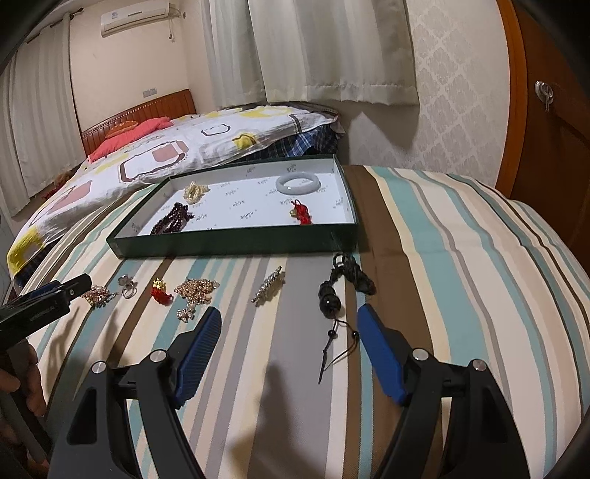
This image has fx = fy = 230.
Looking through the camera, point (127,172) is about 57.6 cm away.
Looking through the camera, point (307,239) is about 21.8 cm away.
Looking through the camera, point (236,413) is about 11.9 cm away.
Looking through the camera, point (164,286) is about 21.2 cm away.
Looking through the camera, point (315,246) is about 22.5 cm away.
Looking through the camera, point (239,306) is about 18.8 cm away.
